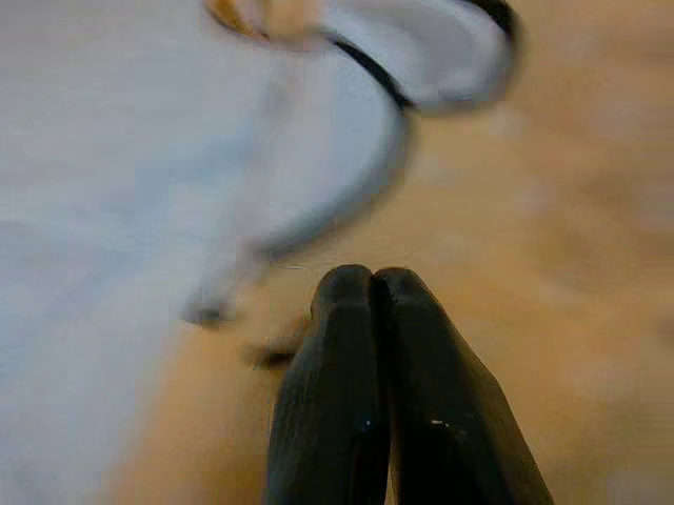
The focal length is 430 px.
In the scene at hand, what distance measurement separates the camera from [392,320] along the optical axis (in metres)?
0.074

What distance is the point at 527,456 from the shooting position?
5.9 cm

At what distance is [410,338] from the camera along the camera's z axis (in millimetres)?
68

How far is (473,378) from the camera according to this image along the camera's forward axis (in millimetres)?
63

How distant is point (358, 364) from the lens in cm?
6.2

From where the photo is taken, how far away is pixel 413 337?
68 millimetres
